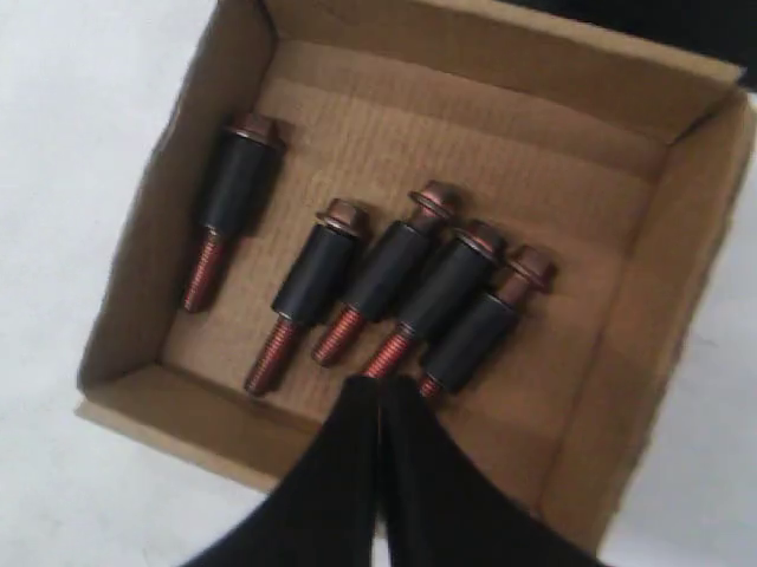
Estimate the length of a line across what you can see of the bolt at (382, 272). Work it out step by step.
Physical size ~ 7.8 cm
Edges: (318, 363), (447, 183)
Apparent size = sqrt((447 - 318)**2 + (363 - 183)**2) = 221 px
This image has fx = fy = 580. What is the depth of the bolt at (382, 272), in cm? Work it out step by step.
Depth = focal length * physical size / apparent size = 580 * 7.8 / 221 = 20.5 cm
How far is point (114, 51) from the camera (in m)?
0.233
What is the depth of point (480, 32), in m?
0.182
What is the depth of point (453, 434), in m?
0.204
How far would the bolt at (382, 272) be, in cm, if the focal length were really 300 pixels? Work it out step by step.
Depth = focal length * physical size / apparent size = 300 * 7.8 / 221 = 10.6 cm
